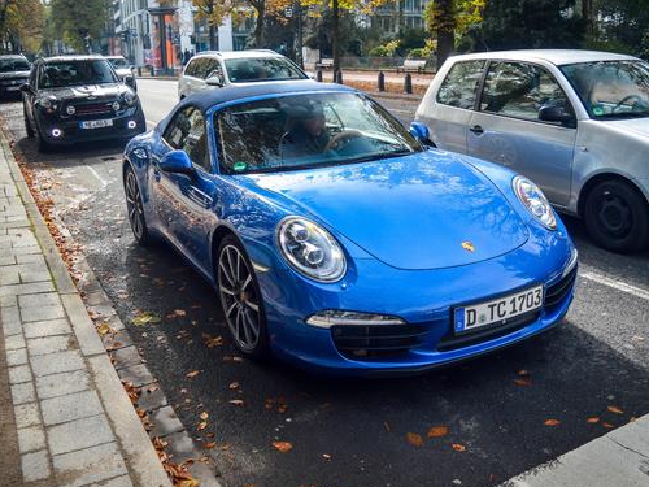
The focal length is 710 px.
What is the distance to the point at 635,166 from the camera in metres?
5.70

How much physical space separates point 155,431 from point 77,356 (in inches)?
39.0

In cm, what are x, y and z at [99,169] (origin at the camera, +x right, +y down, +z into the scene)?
(-363, -120, 1168)

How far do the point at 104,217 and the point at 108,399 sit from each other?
191 inches

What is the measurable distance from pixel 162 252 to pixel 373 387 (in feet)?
11.0

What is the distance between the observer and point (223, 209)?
4321 millimetres

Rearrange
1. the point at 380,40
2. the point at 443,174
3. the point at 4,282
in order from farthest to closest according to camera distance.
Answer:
the point at 380,40 > the point at 4,282 > the point at 443,174

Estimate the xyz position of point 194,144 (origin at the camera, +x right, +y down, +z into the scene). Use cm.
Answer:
(-94, -71, 517)

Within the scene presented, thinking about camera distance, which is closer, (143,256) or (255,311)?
(255,311)

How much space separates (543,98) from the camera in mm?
6588

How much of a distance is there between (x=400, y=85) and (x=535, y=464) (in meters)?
30.9

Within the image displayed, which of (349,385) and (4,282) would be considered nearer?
(349,385)

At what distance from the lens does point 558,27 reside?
34.0 metres

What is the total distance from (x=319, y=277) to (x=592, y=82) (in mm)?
4131

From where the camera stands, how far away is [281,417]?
359cm

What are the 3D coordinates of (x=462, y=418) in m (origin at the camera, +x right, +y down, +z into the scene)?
(0.68, 0.86, 3.47)

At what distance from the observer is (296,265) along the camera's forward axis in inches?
143

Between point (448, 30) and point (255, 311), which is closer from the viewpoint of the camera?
point (255, 311)

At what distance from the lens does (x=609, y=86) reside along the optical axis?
641cm

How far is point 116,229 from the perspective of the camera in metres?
7.65

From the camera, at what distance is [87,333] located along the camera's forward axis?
181 inches

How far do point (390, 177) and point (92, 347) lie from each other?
2.07 m

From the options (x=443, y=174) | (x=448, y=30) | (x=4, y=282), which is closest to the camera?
(x=443, y=174)
